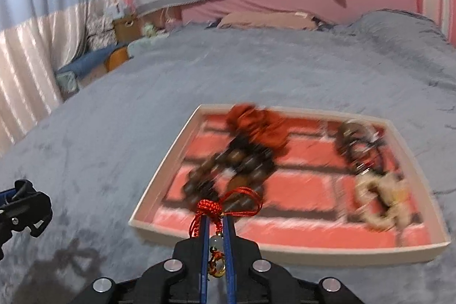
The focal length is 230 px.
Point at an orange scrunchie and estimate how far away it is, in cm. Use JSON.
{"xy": [264, 127], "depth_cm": 31.2}
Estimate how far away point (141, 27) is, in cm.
184.1
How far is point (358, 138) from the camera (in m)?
0.261
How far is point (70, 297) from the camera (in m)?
0.172
